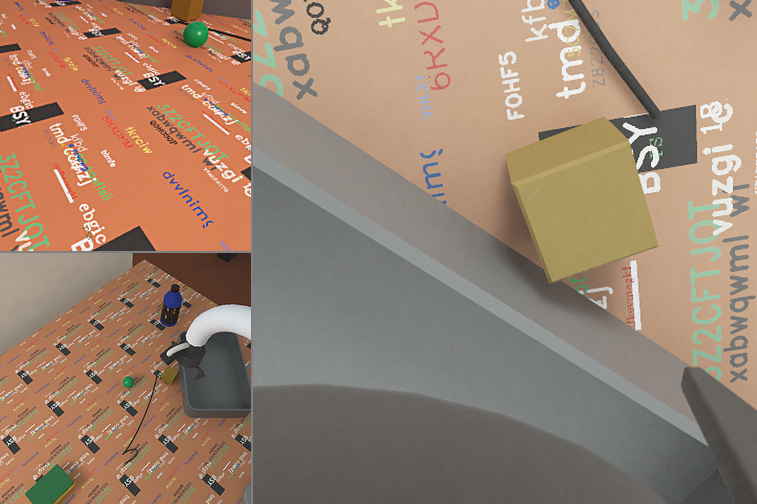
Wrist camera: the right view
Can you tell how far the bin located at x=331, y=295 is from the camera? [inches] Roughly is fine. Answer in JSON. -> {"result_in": 11}
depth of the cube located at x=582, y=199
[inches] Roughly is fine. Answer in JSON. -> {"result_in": 9}
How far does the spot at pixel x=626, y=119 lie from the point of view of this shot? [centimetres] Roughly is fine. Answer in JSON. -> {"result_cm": 25}
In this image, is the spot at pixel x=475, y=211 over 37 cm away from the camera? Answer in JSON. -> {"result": false}
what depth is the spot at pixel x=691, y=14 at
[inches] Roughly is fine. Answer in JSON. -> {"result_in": 9}
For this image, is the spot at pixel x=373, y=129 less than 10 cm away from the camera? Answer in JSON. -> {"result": false}
